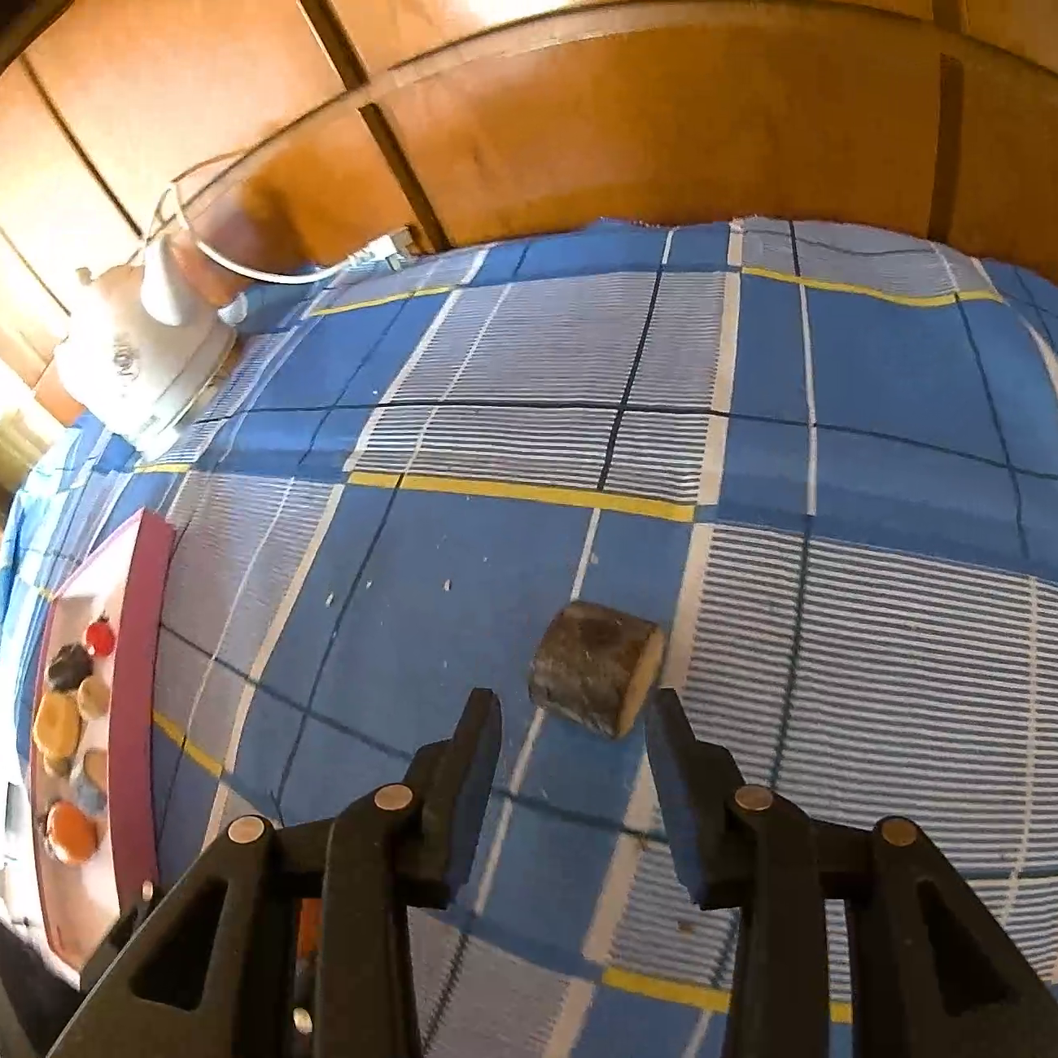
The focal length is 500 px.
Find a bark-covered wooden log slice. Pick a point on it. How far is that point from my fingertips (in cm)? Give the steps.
Where the fingertips would meet: pixel (577, 706), depth ≈ 12.9 cm
Bark-covered wooden log slice: pixel (596, 680), depth ≈ 12.3 cm
Ahead = object depth - fingertip depth = 12.3 - 12.9 = -0.6 cm
Right of the fingertips ≈ 0.5 cm
Down from the fingertips ≈ -0.8 cm
Straight-line distance = sqrt(ahead^2 + right^2 + down^2) = sqrt((-0.6)^2 + 0.5^2 + (-0.8)^2) = 1.1 cm
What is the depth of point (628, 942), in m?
0.114
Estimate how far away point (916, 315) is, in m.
0.184
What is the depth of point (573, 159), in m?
0.253
